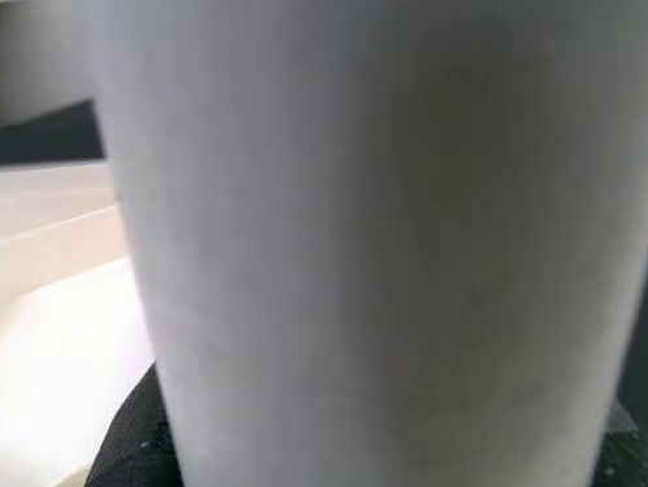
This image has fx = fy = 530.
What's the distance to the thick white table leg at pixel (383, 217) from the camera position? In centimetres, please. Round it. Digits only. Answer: 5
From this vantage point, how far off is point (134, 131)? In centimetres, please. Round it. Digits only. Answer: 6
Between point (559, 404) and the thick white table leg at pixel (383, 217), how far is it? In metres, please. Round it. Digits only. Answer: 0.03
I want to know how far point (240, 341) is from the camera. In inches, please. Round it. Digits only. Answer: 2
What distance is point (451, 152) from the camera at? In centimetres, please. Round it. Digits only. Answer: 5
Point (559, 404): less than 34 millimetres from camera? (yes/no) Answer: No
